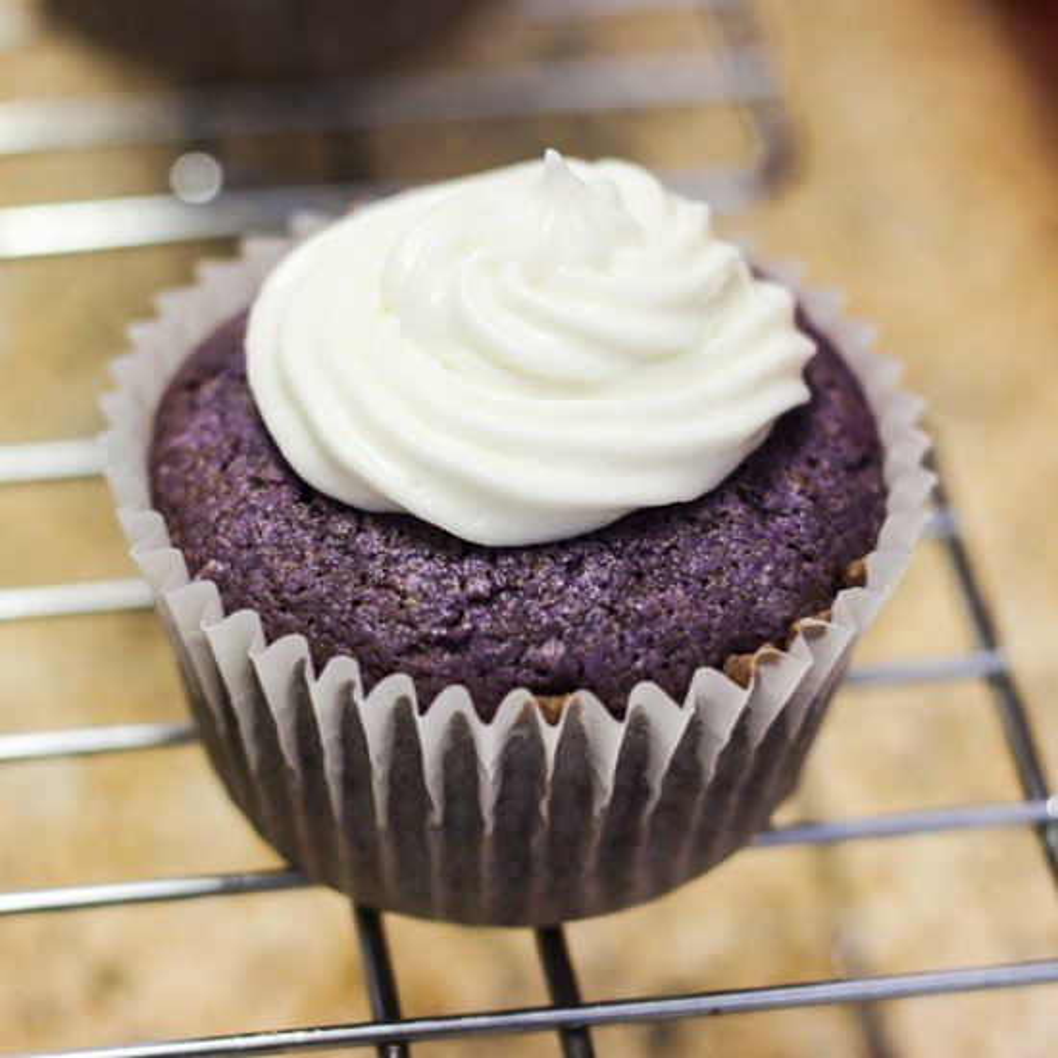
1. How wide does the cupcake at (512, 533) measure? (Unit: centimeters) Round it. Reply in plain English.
The span of the cupcake at (512, 533) from edge to edge is 7 centimeters.
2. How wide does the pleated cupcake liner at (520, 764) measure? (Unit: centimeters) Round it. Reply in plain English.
The span of the pleated cupcake liner at (520, 764) from edge to edge is 6 centimeters.
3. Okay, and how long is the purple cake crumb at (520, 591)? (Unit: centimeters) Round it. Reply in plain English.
In real life, the purple cake crumb at (520, 591) is about 6 centimeters long.
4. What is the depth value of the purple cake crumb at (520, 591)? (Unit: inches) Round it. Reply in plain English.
The distance between the lens and the purple cake crumb at (520, 591) is 8 inches.
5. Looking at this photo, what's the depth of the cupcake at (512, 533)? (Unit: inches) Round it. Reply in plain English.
Measured from the camera, the cupcake at (512, 533) is 8 inches away.
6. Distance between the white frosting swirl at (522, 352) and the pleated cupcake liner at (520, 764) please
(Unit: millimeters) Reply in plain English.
From the white frosting swirl at (522, 352) to the pleated cupcake liner at (520, 764) it is 35 millimeters.
